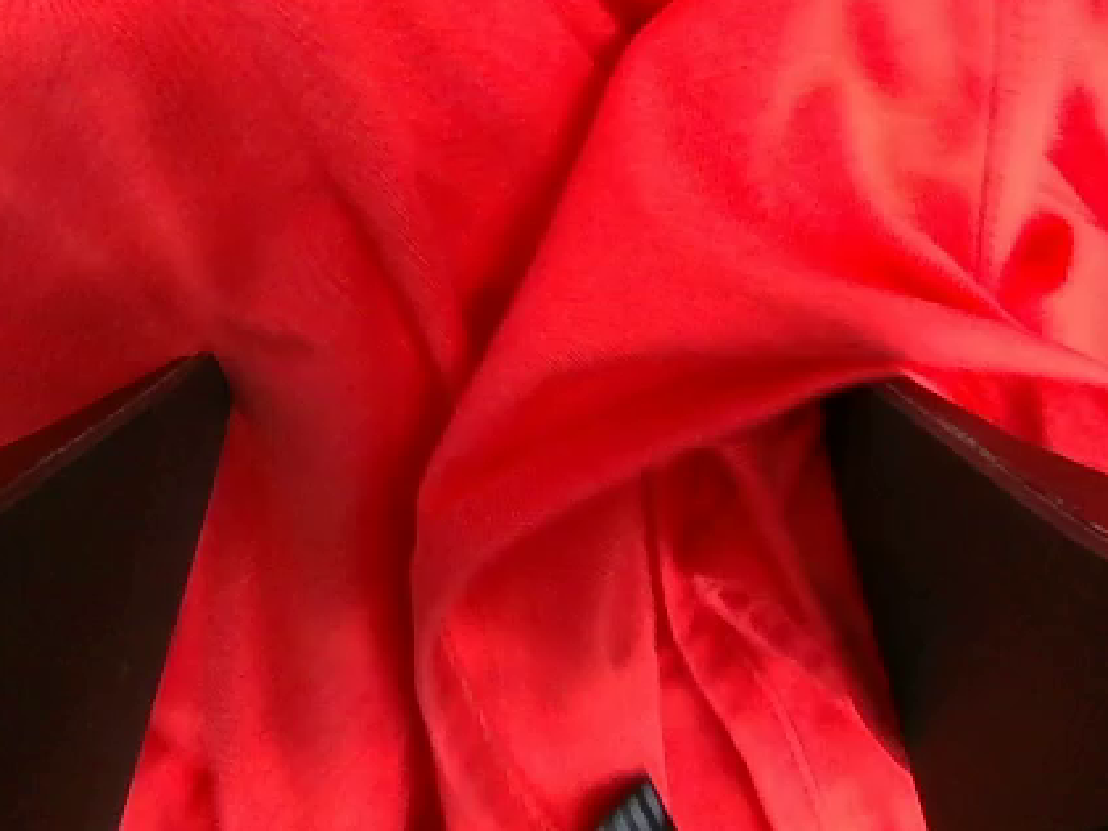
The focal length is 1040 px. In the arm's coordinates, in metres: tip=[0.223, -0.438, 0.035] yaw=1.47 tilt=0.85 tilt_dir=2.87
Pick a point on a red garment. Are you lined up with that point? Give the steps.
Red garment: at (581, 40)
Going straight down, the gripper lands at: (519, 380)
Offset right in the picture ≈ 0.005 m
Offset up in the picture ≈ 0.046 m
Picture right, in the arm's axes = (cos(yaw), sin(yaw)) = (cos(1.47), sin(1.47)) = (0.101, 0.995)
Picture up, in the arm's axes = (-sin(yaw), cos(yaw)) = (-0.995, 0.101)
Move = offset right × picture right + offset up × picture up = 0.005 × (0.101, 0.995) + 0.046 × (-0.995, 0.101) = (-0.045, 0.010) m
New position = tip + move = (0.223, -0.438) + (-0.045, 0.010) = (0.178, -0.428) m
Distance to move = √((-0.045)² + 0.010²) = 0.046 m
Lined up (within 0.02 m)? 0.046 ≥ 0.02, so no
